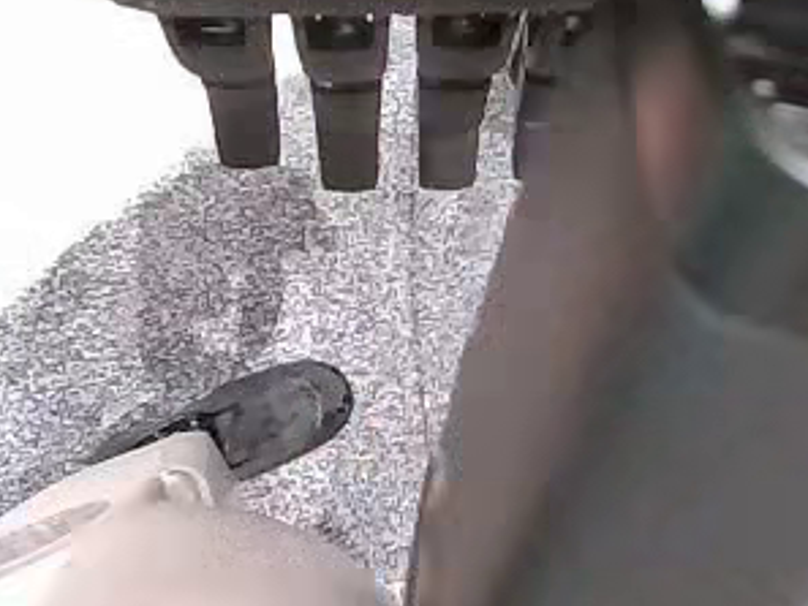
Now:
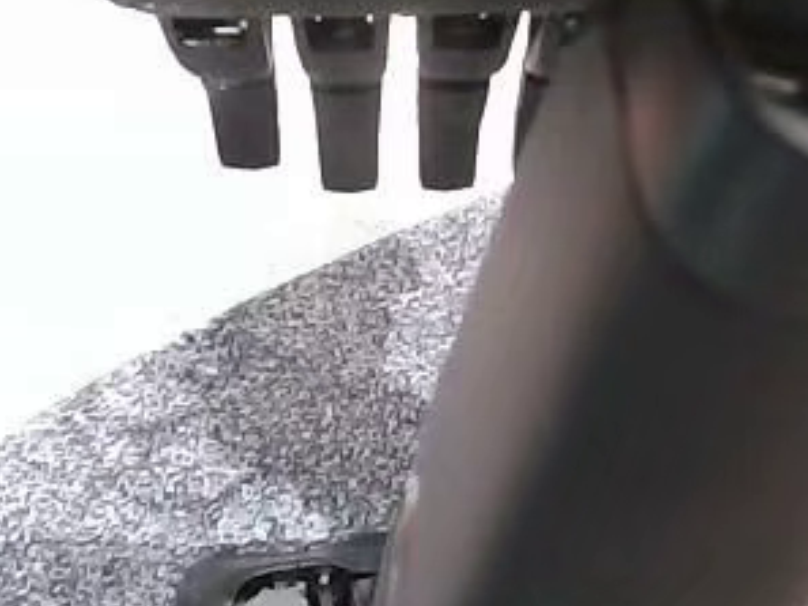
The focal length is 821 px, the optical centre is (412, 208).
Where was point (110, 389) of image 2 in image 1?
out of view
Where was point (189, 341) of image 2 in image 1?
[32, 293]
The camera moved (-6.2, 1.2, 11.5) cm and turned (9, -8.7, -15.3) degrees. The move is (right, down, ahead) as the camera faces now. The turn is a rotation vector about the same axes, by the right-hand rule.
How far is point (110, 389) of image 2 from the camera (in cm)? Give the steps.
In image 1: out of view, so can't triangulate
Depth by eye ≈ 43.6 cm
